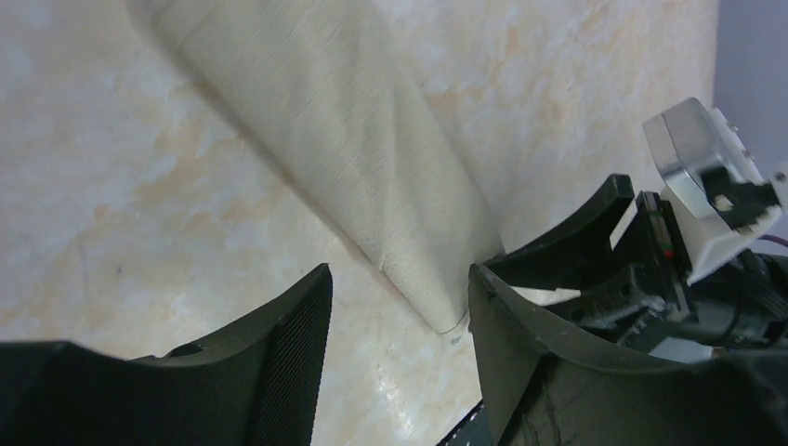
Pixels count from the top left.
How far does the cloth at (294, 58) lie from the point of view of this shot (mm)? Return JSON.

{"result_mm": 195}

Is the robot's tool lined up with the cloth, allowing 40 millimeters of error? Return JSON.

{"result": false}

